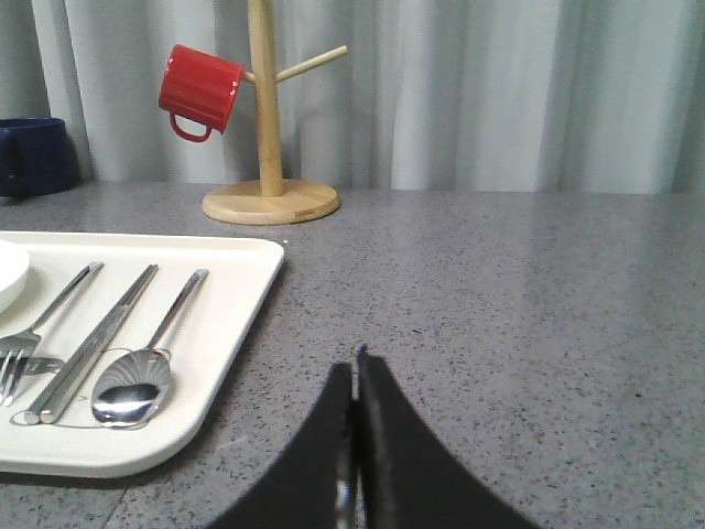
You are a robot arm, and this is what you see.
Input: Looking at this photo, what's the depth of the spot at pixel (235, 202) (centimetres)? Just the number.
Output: 57.3
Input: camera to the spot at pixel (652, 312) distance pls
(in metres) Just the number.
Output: 0.372
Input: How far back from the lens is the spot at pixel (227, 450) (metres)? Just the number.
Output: 0.248
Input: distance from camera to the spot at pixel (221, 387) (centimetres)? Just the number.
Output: 29.2
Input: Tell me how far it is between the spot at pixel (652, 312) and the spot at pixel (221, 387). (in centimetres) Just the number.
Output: 28.8
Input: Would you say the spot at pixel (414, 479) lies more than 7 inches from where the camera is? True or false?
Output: False
